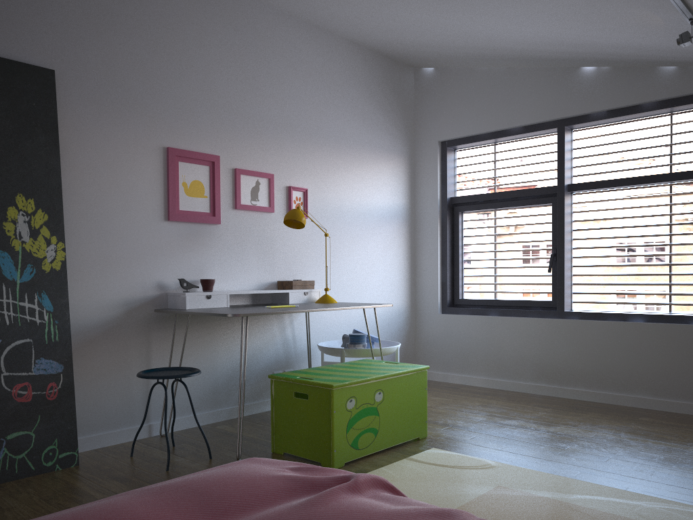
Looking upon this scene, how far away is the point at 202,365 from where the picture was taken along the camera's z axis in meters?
3.79

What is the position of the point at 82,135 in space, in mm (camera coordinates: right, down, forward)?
(-1424, -666, 3275)

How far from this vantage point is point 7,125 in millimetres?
2942

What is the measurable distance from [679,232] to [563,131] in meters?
1.12

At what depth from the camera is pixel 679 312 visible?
4.18 metres

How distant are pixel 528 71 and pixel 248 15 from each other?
220 centimetres

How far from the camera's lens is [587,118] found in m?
4.53

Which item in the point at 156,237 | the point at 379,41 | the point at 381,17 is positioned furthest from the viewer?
the point at 379,41

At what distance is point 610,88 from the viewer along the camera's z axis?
14.4 ft

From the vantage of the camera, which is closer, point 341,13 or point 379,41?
point 341,13

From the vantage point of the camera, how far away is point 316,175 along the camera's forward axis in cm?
458

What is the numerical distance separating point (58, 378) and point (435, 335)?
327 cm

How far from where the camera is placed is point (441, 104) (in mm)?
5345

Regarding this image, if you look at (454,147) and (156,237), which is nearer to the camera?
(156,237)

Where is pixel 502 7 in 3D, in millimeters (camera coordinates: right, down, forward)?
(887, -1428, 3485)

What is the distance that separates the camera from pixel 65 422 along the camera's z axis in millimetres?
2940

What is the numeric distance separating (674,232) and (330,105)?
267 centimetres

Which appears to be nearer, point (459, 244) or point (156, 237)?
point (156, 237)

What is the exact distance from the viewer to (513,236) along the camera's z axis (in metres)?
5.04

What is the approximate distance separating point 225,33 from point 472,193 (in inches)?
97.5

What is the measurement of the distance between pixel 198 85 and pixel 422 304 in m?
2.73

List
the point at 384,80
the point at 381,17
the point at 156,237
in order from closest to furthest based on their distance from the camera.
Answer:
the point at 156,237, the point at 381,17, the point at 384,80

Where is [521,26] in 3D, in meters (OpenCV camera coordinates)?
(1.08, -1.44, 3.78)
